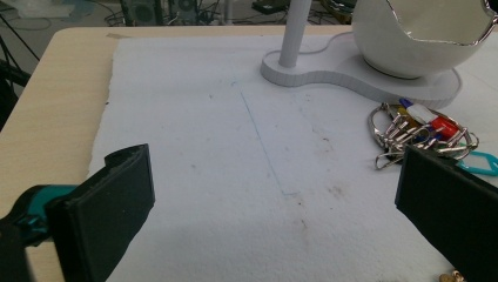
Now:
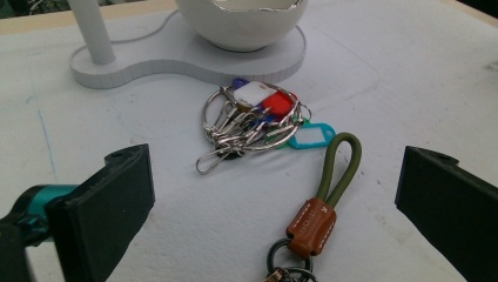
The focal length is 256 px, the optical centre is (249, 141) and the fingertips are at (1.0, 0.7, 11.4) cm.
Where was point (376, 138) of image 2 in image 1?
out of view
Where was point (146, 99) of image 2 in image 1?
[319, 100]
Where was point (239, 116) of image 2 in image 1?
[411, 129]
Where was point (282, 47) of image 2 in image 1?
[436, 80]
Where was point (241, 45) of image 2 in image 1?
[403, 71]
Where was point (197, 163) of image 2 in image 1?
[377, 160]
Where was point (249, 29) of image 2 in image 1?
[418, 59]
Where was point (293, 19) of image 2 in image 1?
[463, 55]
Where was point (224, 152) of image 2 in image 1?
[398, 156]
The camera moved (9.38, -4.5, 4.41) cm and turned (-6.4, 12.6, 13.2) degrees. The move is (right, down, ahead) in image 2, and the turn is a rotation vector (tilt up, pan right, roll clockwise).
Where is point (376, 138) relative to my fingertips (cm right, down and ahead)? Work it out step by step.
Same point in image 1: out of view, so can't triangulate
Depth ≈ 23.6 cm
Right of the camera = (x - centre x) × depth / focal length = (376 - 249) × 23.6 / 256 = 11.7 cm
Down from the camera = (y - centre y) × depth / focal length = (138 - 141) × 23.6 / 256 = -0.3 cm
From the fingertips = (right, down, depth) - fingertips = (11.7, -0.3, 23.6) - (1.0, 0.7, 11.4) = (10.7, -1.0, 12.2) cm
Between the fingers? no
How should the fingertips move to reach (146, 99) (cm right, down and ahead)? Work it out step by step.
Same point in image 1: (319, 100)
Lens distortion: small
With the camera's turn undone = (319, 100) rotated by (6.4, -12.6, -13.2) degrees = (248, 63)
Shift in x = 248 - 146 = 102 px
Pixels from centre = 248 - 249 = -1 px
Depth = (focal length × move right - pixels from centre × move ahead) / shift = (256 × 9.38 - (-1) × 4.41) / 102 = (2401.28 - (-4.41)) / 102 = 2405.69 / 102 = 23.6 cm
Right of the camera = (x - centre x) × depth / focal length = (146 - 249) × 23.6 / 256 = -9.5 cm
Down from the camera = (y - centre y) × depth / focal length = (99 - 141) × 23.6 / 256 = -3.9 cm
From the fingertips = (right, down, depth) - fingertips = (-9.5, -3.9, 23.6) - (1.0, 0.7, 11.4) = (-10.5, -4.6, 12.2) cm
Between the fingers? no
